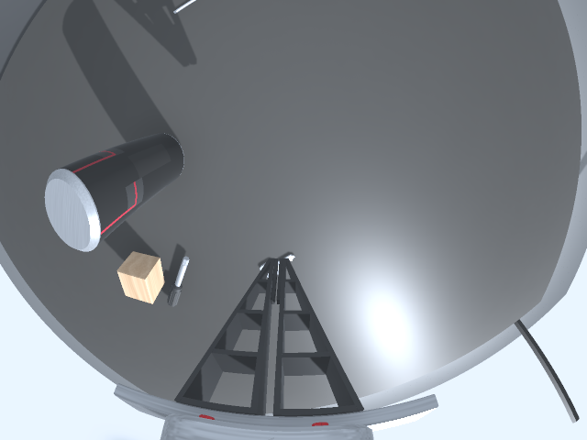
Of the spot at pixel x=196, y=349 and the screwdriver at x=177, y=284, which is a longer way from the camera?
The spot at pixel x=196, y=349
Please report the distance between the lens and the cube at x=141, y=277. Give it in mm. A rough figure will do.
~221 mm
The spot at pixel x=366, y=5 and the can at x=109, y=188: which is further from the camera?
The spot at pixel x=366, y=5
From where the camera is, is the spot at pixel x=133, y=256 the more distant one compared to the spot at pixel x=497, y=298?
No
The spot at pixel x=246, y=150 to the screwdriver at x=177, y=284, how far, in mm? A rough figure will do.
~192 mm
